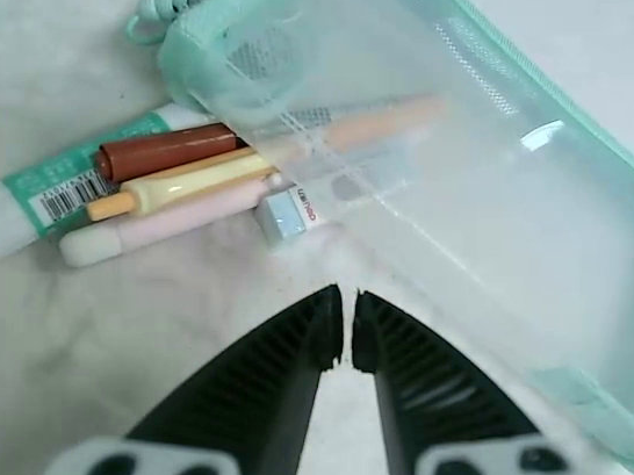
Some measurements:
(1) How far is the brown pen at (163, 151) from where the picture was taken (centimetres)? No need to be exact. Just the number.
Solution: 16
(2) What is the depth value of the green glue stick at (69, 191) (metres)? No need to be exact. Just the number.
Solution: 0.15
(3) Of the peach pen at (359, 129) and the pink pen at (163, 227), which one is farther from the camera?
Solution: peach pen
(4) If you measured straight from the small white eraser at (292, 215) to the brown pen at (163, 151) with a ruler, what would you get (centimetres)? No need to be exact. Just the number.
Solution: 4
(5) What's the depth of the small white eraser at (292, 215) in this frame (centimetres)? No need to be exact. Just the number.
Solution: 18
